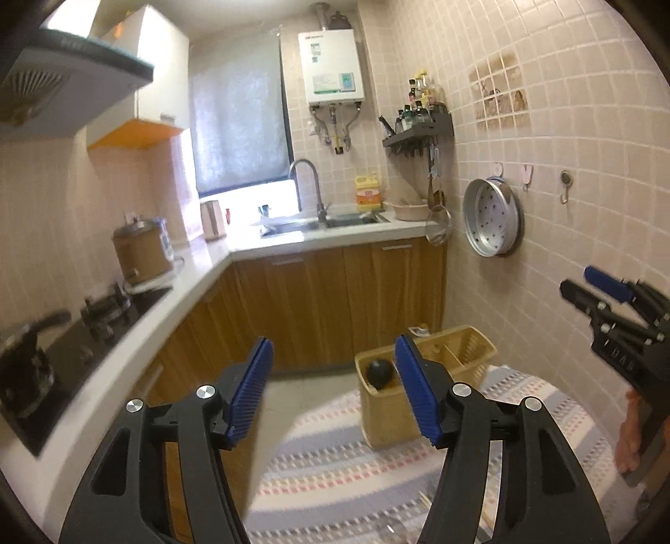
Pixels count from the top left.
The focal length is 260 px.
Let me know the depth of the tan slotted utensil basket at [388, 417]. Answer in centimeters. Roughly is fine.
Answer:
29 centimeters
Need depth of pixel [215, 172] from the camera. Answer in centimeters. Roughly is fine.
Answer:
147 centimeters
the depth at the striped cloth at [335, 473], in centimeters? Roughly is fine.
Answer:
29 centimeters
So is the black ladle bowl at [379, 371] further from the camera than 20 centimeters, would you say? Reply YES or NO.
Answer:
YES
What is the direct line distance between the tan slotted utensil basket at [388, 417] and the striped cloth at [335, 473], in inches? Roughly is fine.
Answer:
5 inches
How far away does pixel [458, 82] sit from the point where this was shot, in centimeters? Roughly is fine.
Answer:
69 centimeters
